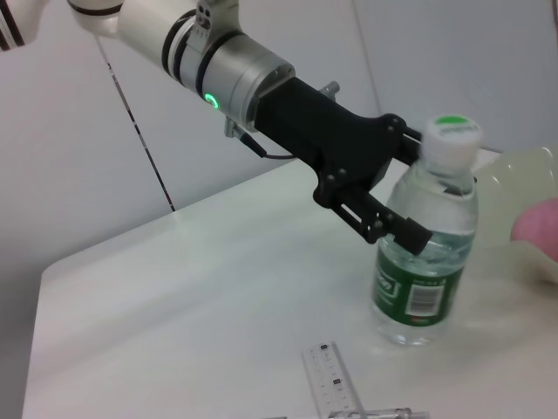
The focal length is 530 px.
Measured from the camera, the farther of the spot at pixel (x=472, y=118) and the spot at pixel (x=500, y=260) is the spot at pixel (x=472, y=118).
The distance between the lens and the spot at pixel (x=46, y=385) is five hundred seven millimetres.
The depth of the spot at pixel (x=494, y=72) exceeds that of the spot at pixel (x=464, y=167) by three hundred twelve millimetres.
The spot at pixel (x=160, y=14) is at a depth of three hundred seventy millimetres.
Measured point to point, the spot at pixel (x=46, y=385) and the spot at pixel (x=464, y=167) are four hundred thirty-one millimetres apart.
